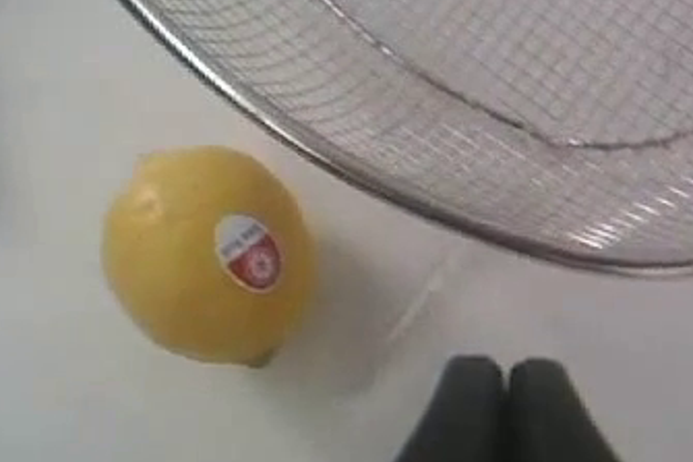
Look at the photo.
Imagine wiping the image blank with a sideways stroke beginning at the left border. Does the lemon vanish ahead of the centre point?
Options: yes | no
yes
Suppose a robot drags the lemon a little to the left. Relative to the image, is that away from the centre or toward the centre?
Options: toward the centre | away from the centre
away from the centre
